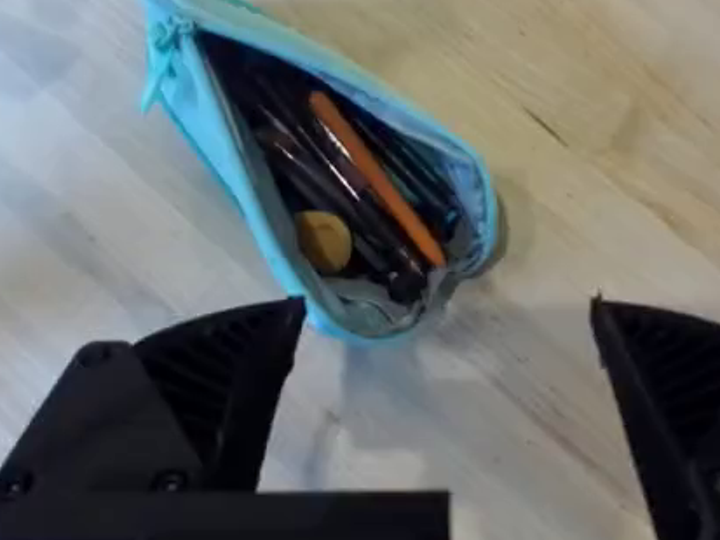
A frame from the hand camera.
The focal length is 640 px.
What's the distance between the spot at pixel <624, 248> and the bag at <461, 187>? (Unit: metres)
0.114 metres.

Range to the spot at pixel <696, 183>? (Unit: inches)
13.8 inches.

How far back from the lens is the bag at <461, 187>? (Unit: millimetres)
314 millimetres.

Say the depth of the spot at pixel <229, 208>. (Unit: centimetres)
39.5 centimetres.

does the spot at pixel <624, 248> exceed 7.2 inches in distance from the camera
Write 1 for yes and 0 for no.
1

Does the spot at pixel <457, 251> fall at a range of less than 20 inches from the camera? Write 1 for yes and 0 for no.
1

